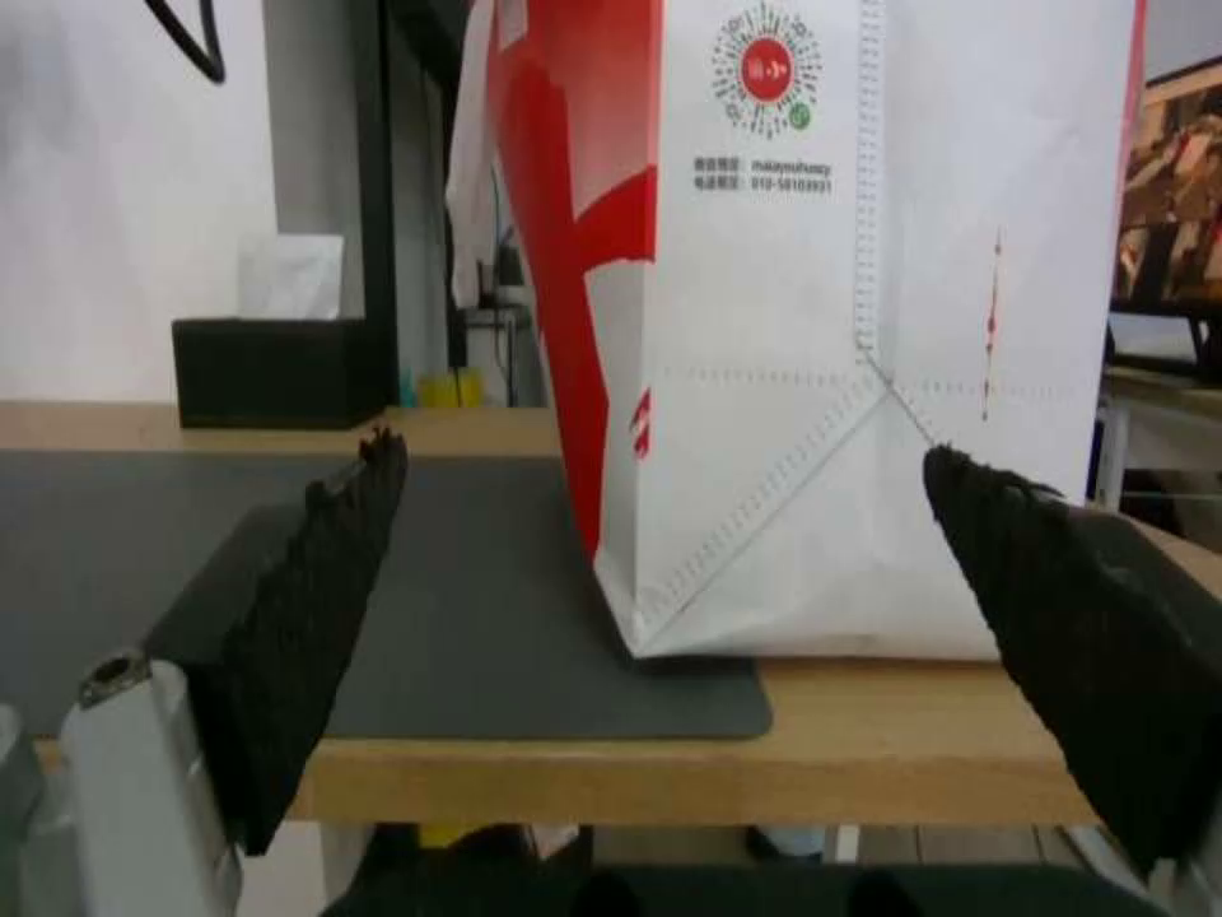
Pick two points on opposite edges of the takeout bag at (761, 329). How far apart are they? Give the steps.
Real size ≈ 26.0 cm
Opposite edges: (540, 329), (1105, 329)
Size in the image = 1105 − 540 = 565 px
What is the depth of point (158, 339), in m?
0.855
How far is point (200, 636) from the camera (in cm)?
7.3
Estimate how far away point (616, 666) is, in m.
0.292
